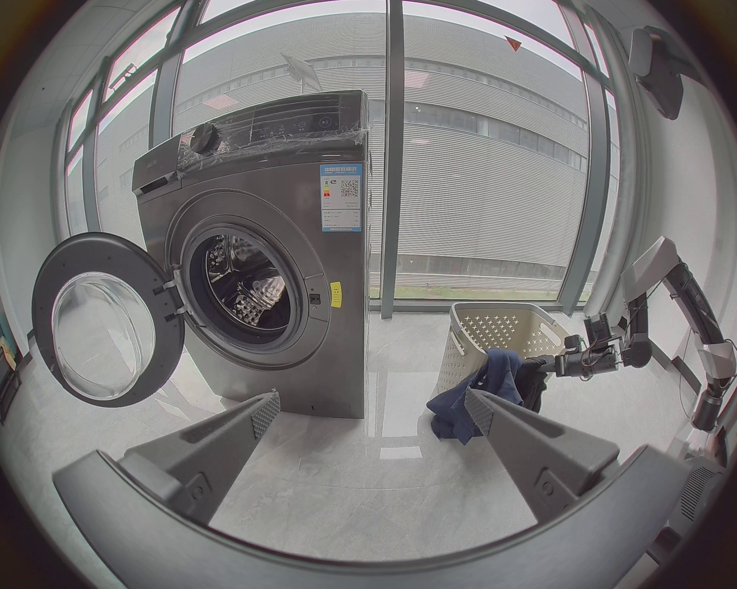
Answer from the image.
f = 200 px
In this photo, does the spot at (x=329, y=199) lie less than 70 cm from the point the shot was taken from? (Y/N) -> Y
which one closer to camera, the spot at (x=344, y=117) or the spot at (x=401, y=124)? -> spot at (x=344, y=117)
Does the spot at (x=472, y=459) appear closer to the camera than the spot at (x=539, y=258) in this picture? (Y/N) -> Y
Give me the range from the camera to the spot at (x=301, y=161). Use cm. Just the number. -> 27.4
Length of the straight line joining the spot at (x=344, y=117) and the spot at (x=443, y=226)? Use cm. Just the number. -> 97.3
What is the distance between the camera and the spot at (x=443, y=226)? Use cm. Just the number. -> 108.1
